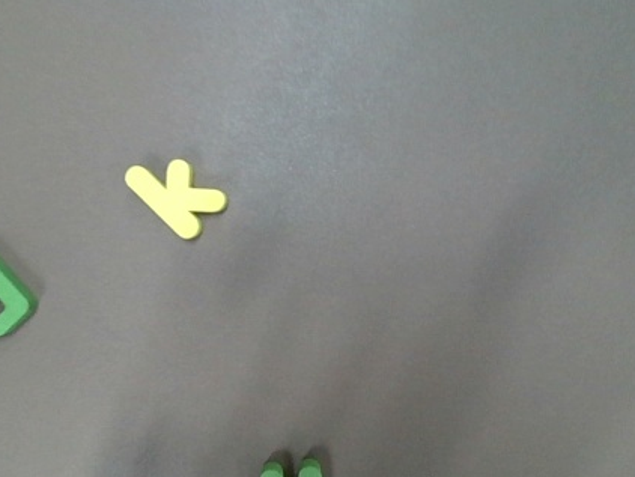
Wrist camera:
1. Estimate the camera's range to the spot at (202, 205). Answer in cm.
20.8
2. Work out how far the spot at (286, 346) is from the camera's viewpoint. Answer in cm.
21.7
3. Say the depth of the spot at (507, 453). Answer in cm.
21.8
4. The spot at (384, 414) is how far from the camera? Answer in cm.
21.8
